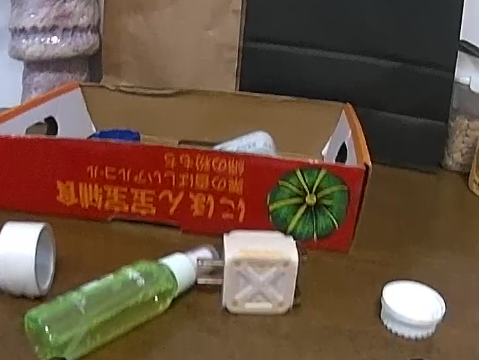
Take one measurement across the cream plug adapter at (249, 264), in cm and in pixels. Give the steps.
Physical span ≈ 5.1 cm
Edge pixels: (248, 314), (250, 231)
Span in pixels = √((250 − 248)² + (314 − 231)²) = 83 px
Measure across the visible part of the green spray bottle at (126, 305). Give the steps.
Physical span ≈ 3.4 cm
Edge pixels: (110, 272), (137, 327)
Span in pixels = √((137 − 110)² + (327 − 272)²) = 61 px
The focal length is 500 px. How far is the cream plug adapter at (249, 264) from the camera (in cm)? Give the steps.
Distance = focal length × physical span ÷ span in pixels = 500 × 5.1 ÷ 83 = 30.7 cm
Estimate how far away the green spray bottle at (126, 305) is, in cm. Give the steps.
Distance = focal length × physical span ÷ span in pixels = 500 × 3.4 ÷ 61 = 27.9 cm
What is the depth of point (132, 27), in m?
0.626
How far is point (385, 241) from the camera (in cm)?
40.1
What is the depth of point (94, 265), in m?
0.338
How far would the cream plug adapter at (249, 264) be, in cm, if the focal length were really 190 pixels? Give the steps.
Distance = focal length × physical span ÷ span in pixels = 190 × 5.1 ÷ 83 = 11.7 cm
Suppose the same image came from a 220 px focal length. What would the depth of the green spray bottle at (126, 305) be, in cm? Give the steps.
Distance = focal length × physical span ÷ span in pixels = 220 × 3.4 ÷ 61 = 12.3 cm
